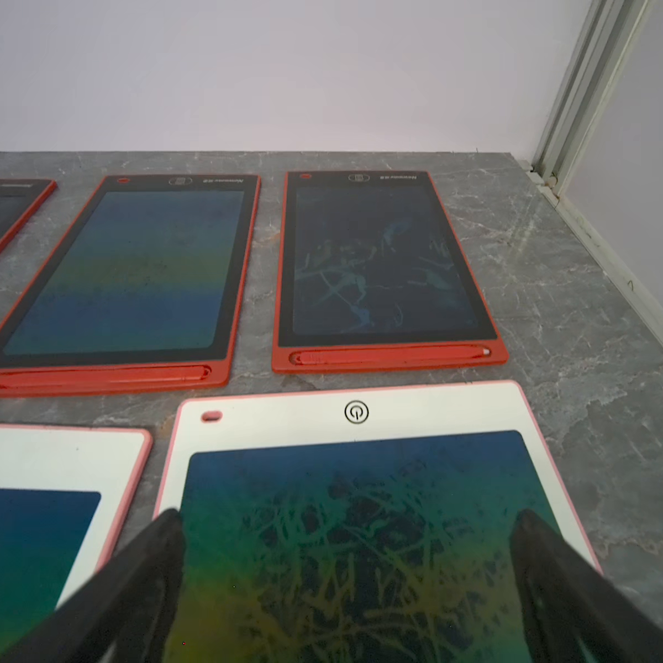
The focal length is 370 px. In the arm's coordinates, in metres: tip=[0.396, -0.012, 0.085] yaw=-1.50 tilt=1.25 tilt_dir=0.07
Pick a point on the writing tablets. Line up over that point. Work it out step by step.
Writing tablets: at (356, 516)
Spot straight below the gripper: (343, 598)
Error right in the picture ≈ 0.005 m
Error up in the picture ≈ 0.029 m
Picture right, in the arm's axes = (cos(yaw), sin(yaw)) = (cos(-1.50), sin(-1.50)) = (0.071, -0.997)
Picture up, in the arm's axes = (-sin(yaw), cos(yaw)) = (0.997, 0.071)
Move = error right × picture right + error up × picture up = 0.005 × (0.071, -0.997) + 0.029 × (0.997, 0.071) = (0.029, -0.003) m
Goal = tip + move = (0.396, -0.012) + (0.029, -0.003) = (0.425, -0.015) m
Distance to move = √(0.029² + (-0.003)²) = 0.029 m
Lined up to begin with (within 0.02 m)? 0.029 ≥ 0.02, so no
